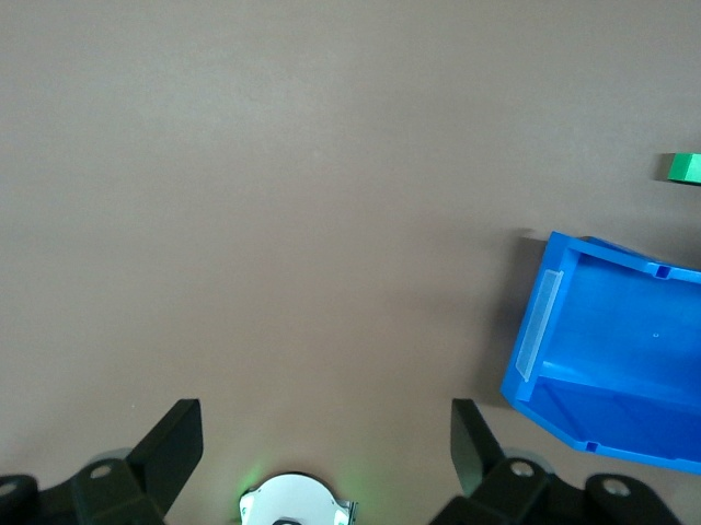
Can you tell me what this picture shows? A blue plastic bin and part of a green object lie on a plain greyish-beige surface, with black gripper fingers and a rounded white object along the bottom edge.
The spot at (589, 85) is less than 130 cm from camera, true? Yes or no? yes
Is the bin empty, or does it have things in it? It looks empty.
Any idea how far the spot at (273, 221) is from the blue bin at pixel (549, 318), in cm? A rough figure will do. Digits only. 40
